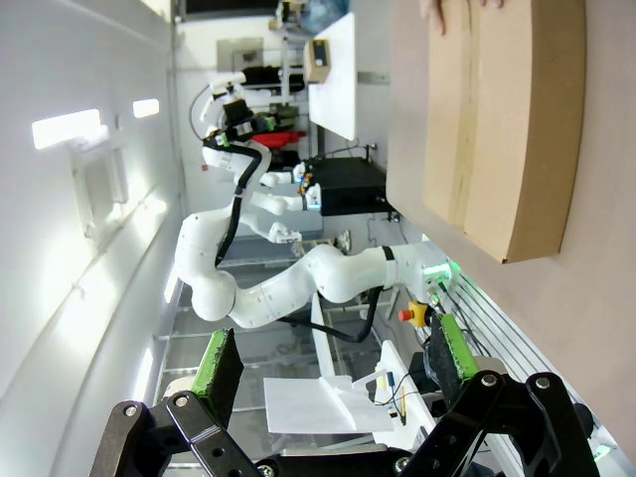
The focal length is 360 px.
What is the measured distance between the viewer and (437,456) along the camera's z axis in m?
0.070

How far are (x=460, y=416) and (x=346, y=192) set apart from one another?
2.046m

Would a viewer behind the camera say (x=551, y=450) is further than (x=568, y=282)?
No

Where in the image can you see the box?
(497, 130)

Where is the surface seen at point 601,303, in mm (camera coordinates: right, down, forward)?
(365, 68, 350)

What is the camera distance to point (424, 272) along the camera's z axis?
0.901 metres

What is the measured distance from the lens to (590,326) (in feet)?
1.216

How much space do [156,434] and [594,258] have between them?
48.9 centimetres

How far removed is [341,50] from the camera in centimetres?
177.0

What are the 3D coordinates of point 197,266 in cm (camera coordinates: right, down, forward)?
(-27.9, 4.3, 85.5)

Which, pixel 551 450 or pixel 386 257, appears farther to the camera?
pixel 386 257

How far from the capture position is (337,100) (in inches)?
76.96

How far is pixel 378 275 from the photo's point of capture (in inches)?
35.95

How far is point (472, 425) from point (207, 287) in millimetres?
843

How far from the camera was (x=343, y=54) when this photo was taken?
1.756 m

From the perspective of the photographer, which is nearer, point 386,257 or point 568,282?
point 568,282

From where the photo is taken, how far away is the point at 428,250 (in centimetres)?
92.2

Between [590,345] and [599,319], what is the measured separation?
0.041 meters
